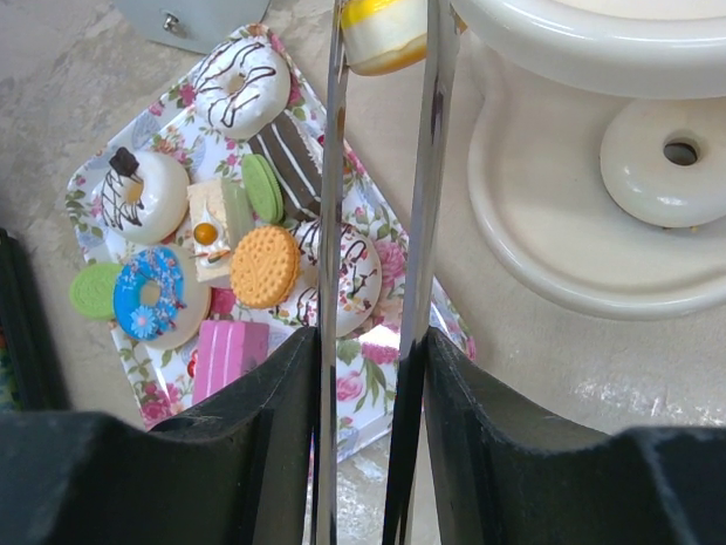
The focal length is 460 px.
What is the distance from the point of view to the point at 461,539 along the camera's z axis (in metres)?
0.080

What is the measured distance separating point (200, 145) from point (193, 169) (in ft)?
0.061

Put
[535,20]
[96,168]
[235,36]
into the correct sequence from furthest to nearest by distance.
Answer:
[96,168], [235,36], [535,20]

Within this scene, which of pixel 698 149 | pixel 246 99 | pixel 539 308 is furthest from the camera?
pixel 246 99

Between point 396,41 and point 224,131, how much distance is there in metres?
0.176

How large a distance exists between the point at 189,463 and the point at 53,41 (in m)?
0.538

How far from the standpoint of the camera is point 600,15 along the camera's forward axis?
11.2 cm

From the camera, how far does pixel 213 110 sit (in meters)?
0.311

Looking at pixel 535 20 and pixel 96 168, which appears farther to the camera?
pixel 96 168

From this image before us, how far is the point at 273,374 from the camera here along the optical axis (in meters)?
0.101

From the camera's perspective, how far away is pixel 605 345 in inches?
9.11

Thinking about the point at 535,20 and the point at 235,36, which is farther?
the point at 235,36

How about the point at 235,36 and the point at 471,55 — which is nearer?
the point at 471,55

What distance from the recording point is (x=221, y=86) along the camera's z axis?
317 millimetres

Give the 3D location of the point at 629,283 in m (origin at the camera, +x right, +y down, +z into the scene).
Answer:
(0.134, 0.005, 0.226)

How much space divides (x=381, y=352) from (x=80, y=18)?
0.427 metres

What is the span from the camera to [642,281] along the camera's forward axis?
22.4 centimetres

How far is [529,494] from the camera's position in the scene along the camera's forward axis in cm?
5.1

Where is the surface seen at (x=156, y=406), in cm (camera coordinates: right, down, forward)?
(-14.0, 9.1, 31.2)

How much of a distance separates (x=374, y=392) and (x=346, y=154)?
0.147 metres

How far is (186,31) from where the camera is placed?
1.116 ft

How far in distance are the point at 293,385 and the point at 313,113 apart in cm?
25.7

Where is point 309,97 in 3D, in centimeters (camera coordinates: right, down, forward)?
(-3.5, -11.6, 30.9)
